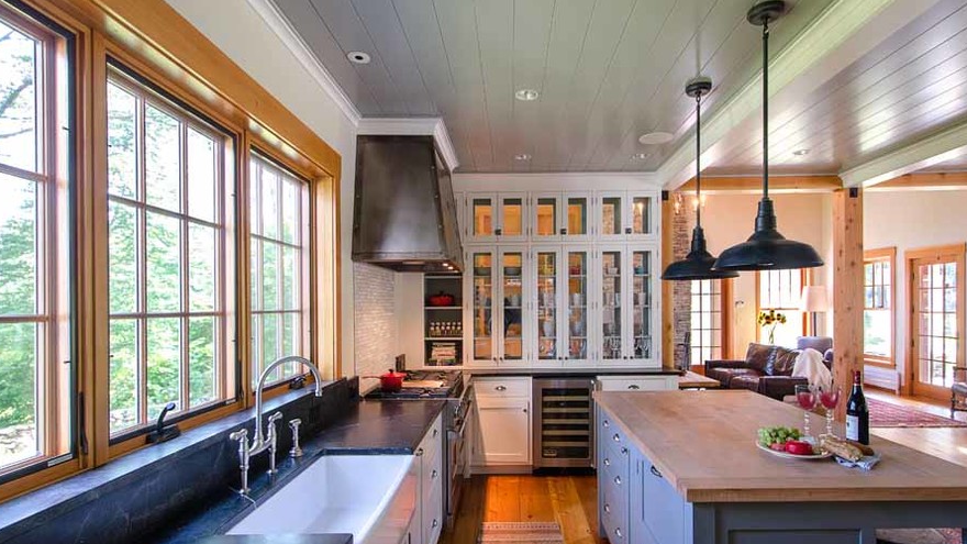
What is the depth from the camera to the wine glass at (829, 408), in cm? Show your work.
Edges: (825, 390), (833, 435)
Real size across the view ≈ 17.7 cm
Size in the image = √((833 − 825)² + (435 − 390)²) = 46 px
Focal length ≈ 510 px
Depth = focal length × real size / size in the image = 510 × 17.7 / 46 = 196.2 cm
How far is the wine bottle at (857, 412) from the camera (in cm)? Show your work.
Edges: (857, 370), (857, 443)
Real size across the view ≈ 27.8 cm
Size in the image = 443 − 370 = 73 px
Depth = focal length × real size / size in the image = 510 × 27.8 / 73 = 194.2 cm
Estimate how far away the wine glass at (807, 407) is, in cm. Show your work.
Edges: (803, 387), (813, 438)
Real size across the view ≈ 21.2 cm
Size in the image = √((813 − 803)² + (438 − 387)²) = 52 px
Depth = focal length × real size / size in the image = 510 × 21.2 / 52 = 207.9 cm
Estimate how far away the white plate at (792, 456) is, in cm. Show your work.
Edges: (756, 446), (830, 457)
Real size across the view ≈ 26.9 cm
Size in the image = √((830 − 756)² + (457 − 446)²) = 75 px
Depth = focal length × real size / size in the image = 510 × 26.9 / 75 = 182.9 cm
